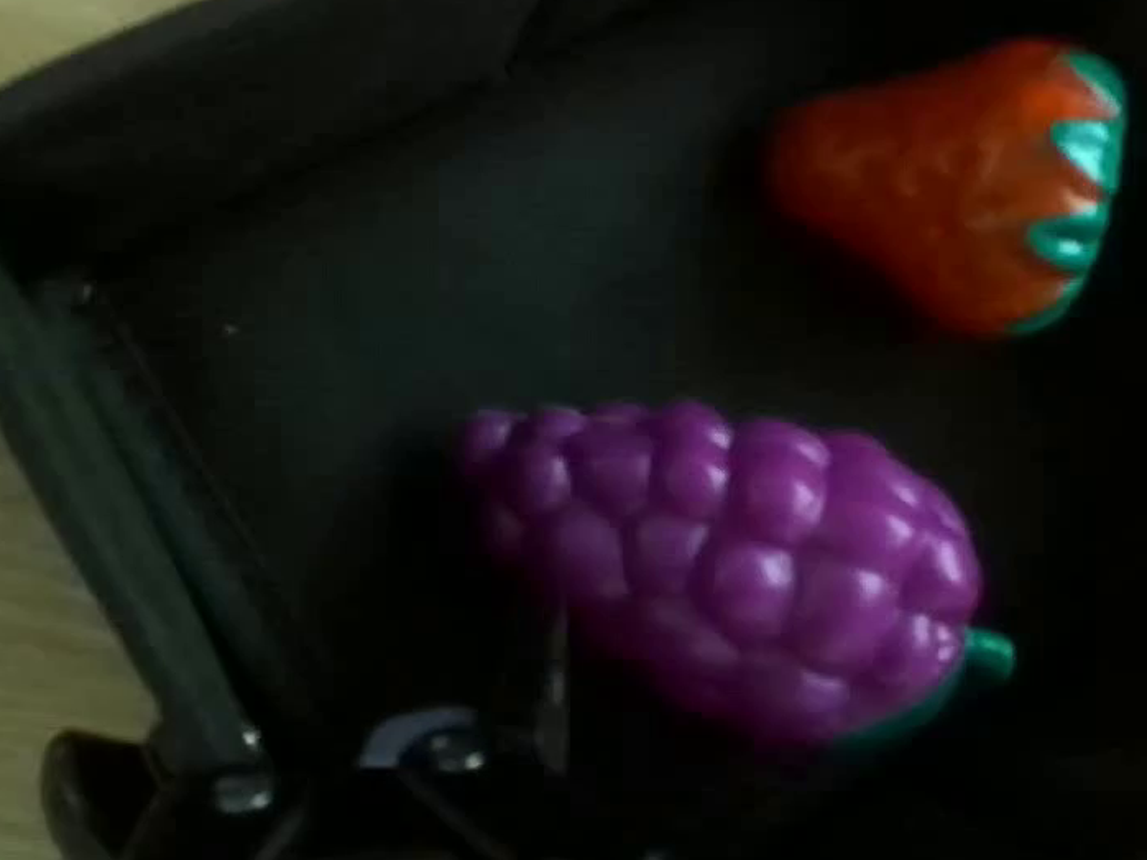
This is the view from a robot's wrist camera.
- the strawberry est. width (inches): 1.8
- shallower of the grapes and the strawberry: grapes
